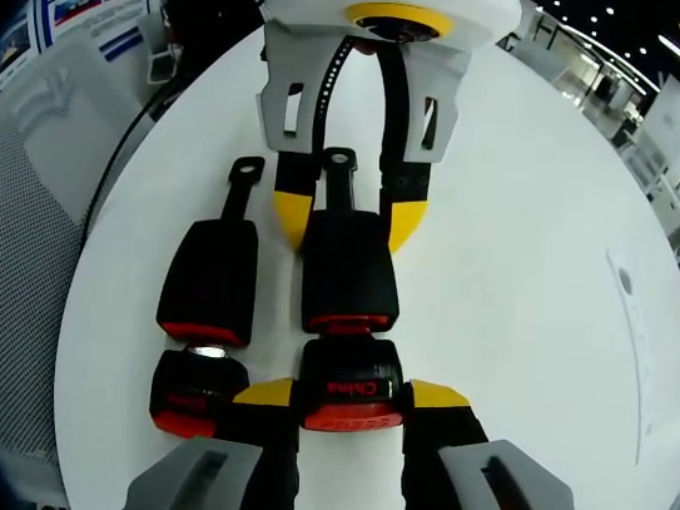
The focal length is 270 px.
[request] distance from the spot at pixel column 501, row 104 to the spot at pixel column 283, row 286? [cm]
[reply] approx. 49.7 centimetres
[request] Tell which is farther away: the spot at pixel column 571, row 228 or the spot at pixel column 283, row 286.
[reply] the spot at pixel column 571, row 228
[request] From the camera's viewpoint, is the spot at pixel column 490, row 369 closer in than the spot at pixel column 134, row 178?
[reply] yes
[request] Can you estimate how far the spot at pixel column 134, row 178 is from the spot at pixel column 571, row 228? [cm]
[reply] approx. 48.5 centimetres
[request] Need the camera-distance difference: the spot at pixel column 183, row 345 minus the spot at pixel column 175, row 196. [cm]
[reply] approx. -5.6 centimetres
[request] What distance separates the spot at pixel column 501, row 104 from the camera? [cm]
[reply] approx. 37.2 centimetres
